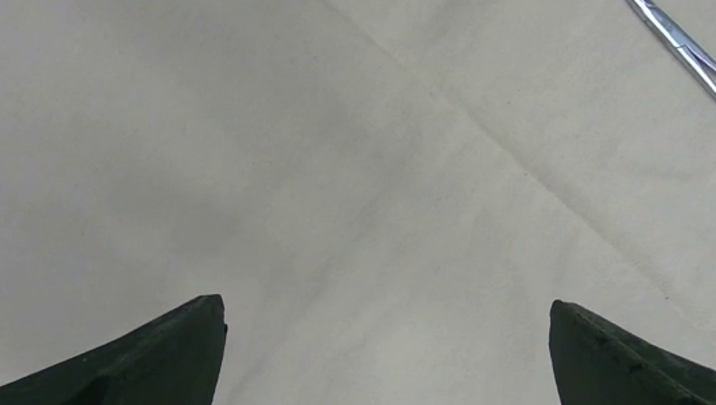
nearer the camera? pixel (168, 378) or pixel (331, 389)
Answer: pixel (168, 378)
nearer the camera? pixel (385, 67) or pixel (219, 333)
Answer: pixel (219, 333)
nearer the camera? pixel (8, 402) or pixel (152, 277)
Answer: pixel (8, 402)
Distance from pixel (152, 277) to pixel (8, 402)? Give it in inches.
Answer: 7.3in
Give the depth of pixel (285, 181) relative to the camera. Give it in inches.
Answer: 10.0in
